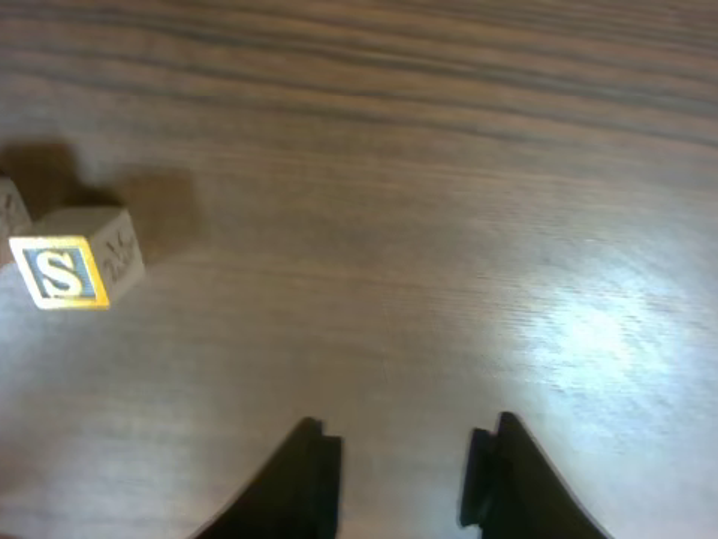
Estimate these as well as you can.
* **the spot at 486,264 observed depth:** 20.5 centimeters
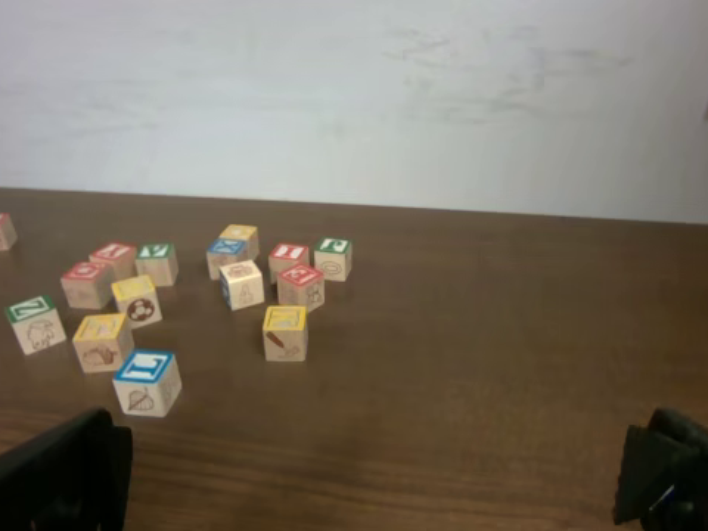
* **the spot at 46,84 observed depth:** 59.4 centimeters
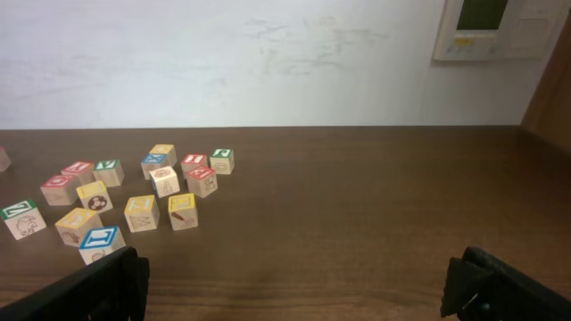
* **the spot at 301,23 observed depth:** 53.7 centimeters
